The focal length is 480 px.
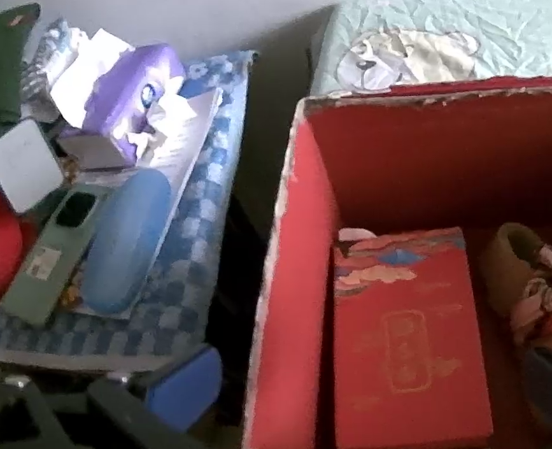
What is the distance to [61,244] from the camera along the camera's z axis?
465 millimetres

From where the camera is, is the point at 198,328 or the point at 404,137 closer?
the point at 404,137

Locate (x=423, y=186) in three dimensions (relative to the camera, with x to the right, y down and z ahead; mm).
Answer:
(96, -25, 300)

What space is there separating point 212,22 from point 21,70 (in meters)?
0.298

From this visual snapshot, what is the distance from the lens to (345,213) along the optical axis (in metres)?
0.338

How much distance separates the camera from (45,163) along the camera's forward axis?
0.457 meters

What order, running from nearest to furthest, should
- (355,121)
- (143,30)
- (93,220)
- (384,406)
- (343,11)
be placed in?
(384,406) < (355,121) < (93,220) < (343,11) < (143,30)

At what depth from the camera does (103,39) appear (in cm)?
55.7

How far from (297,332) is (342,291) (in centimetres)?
6.3

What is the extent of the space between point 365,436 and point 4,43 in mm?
588

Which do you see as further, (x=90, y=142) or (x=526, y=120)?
(x=90, y=142)

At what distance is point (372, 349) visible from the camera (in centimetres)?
25.4

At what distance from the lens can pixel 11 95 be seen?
48.5 cm

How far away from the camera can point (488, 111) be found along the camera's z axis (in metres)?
0.237

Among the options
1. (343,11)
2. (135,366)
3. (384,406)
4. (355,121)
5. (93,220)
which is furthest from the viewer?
(343,11)

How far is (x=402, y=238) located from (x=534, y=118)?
111mm

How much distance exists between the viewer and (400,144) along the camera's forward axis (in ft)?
0.895

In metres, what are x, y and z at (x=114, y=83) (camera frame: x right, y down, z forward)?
(-0.197, -0.164, 0.523)

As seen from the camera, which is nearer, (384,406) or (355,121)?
(384,406)

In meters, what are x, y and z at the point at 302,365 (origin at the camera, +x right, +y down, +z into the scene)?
(0.012, 0.070, 0.230)

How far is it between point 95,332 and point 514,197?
0.371 metres

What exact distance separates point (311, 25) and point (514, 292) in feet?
1.707

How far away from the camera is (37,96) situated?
514 millimetres
